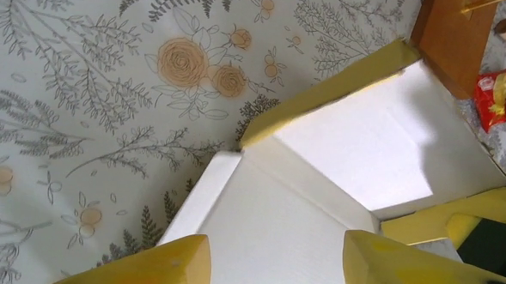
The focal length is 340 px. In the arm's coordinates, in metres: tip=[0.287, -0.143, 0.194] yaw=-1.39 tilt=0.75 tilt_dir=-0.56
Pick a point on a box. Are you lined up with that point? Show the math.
Box: pixel (277, 229)
Spot straight below the gripper: (146, 190)
Offset right in the picture ≈ 0.105 m
Offset up in the picture ≈ -0.039 m
Picture right, in the arm's axes = (cos(yaw), sin(yaw)) = (cos(-1.39), sin(-1.39)) = (0.180, -0.984)
Picture up, in the arm's axes = (-sin(yaw), cos(yaw)) = (0.984, 0.180)
Move = offset right × picture right + offset up × picture up = 0.105 × (0.180, -0.984) + (-0.039) × (0.984, 0.180) = (-0.019, -0.110) m
New position = tip + move = (0.287, -0.143) + (-0.019, -0.110) = (0.268, -0.253) m
Distance to move = √((-0.019)² + (-0.110)²) = 0.112 m
Lined up (within 0.02 m)? 0.112 ≥ 0.02, so no
